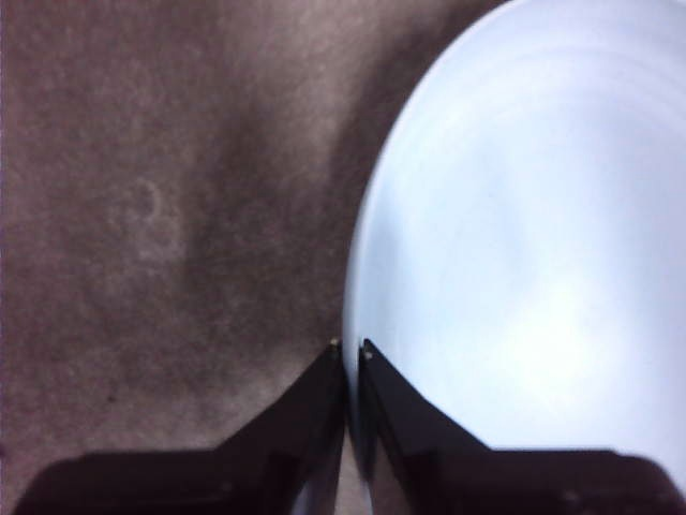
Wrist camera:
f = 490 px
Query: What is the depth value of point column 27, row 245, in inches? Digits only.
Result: 5.2
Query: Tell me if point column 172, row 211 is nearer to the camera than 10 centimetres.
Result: No.
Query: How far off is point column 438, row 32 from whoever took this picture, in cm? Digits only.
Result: 15.9
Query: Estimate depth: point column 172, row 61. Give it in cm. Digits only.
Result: 14.2
